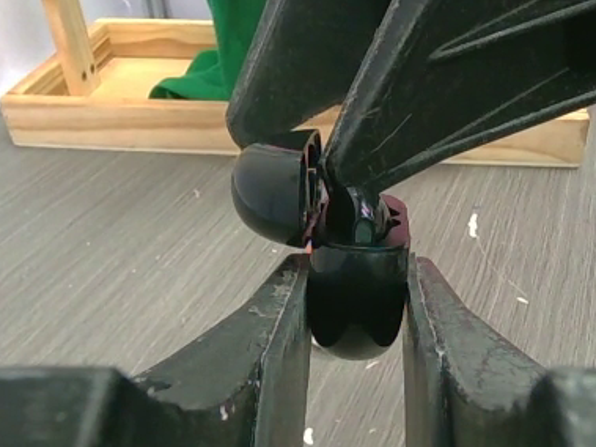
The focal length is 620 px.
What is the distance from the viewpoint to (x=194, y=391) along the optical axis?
71 millimetres

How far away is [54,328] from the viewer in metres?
0.445

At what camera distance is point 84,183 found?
1.937 ft

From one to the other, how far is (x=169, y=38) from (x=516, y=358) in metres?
0.770

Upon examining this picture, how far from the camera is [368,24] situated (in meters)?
0.183

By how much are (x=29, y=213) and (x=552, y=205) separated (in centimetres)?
45.7

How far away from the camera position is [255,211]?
4.97 inches

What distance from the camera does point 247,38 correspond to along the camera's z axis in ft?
1.825

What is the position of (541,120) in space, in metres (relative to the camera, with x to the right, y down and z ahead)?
(0.059, -0.025, 0.144)

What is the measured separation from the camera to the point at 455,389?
2.72 inches

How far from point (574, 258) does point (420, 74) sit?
1.285 feet

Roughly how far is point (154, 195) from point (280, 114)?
41.0cm

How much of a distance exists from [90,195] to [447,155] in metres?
0.486

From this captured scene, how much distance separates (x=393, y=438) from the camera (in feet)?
1.169

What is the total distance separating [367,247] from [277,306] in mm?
24

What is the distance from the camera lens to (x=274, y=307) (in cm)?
10.7

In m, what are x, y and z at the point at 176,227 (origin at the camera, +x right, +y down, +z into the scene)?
(-0.100, 0.003, 0.529)

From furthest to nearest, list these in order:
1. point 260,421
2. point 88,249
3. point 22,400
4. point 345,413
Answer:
point 88,249 > point 345,413 > point 260,421 > point 22,400

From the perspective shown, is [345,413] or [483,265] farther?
[483,265]

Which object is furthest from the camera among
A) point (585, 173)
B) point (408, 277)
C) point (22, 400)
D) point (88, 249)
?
point (585, 173)

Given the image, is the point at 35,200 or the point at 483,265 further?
the point at 35,200

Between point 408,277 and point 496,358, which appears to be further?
point 408,277

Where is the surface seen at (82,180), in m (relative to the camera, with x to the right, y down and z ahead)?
(-0.200, -0.041, 0.596)
